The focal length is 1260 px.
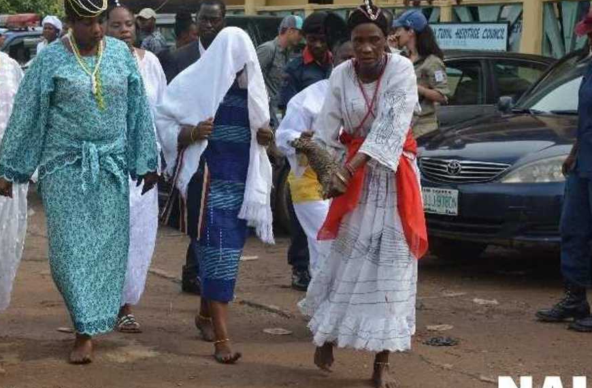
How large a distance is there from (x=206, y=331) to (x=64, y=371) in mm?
1059

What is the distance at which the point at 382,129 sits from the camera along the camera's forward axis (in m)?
6.14

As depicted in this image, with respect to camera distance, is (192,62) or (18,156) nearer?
(18,156)

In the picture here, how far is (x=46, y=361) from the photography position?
21.8ft

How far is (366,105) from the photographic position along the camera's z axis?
6.30 meters

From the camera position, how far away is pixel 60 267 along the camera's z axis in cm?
662

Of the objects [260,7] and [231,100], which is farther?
[260,7]

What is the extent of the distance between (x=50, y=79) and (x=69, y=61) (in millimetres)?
140

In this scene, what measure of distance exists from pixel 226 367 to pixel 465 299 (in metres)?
2.57

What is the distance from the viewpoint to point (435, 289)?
9057 mm

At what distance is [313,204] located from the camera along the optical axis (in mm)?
8037

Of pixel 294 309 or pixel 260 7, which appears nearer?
pixel 294 309

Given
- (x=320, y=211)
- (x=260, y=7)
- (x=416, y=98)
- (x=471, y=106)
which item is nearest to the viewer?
(x=416, y=98)

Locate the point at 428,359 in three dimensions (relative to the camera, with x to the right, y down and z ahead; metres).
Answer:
(0.73, 0.90, 6.94)

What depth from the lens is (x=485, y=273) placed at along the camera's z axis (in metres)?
9.72

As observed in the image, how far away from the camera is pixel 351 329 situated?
621 centimetres

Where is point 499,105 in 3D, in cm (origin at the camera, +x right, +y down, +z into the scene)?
(162, -70, 1011)

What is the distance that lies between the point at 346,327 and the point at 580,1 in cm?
1145

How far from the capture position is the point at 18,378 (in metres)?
6.27

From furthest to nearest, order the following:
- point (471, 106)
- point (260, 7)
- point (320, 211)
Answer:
1. point (260, 7)
2. point (471, 106)
3. point (320, 211)

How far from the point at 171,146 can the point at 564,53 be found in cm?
1102

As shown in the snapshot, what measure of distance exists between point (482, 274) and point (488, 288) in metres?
0.59

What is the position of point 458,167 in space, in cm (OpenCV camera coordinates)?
(117, -19, 908)
